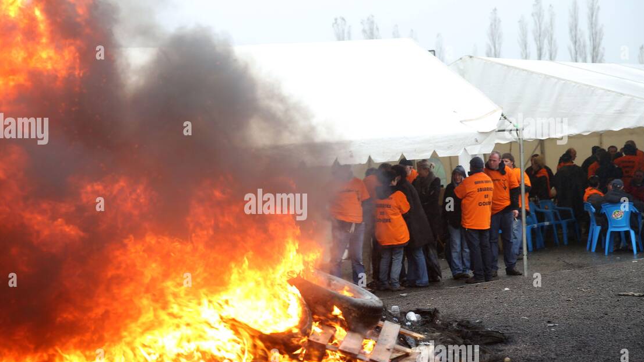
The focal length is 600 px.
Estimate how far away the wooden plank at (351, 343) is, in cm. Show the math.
Edges: (340, 342), (362, 348)
True size: about 22.7 cm
Apparent size = sqrt((362 - 340)^2 + (348 - 342)^2) = 23 px
Depth = focal length * true size / apparent size = 600 * 22.7 / 23 = 592.2 cm
